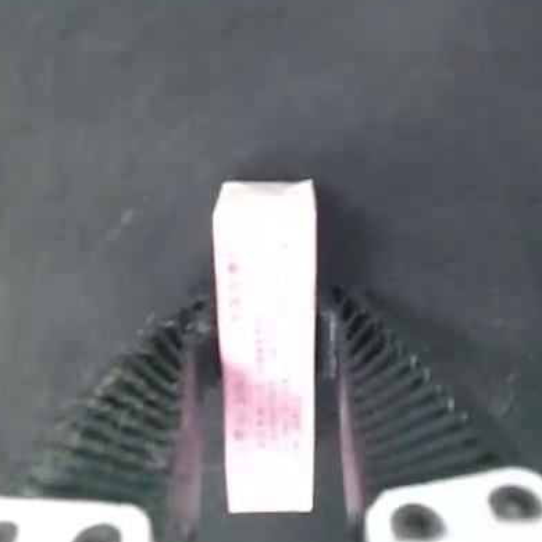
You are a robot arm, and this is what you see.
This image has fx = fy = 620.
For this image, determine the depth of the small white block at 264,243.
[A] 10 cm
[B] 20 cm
[A] 10 cm

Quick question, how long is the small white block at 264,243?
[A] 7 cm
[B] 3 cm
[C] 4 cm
[A] 7 cm

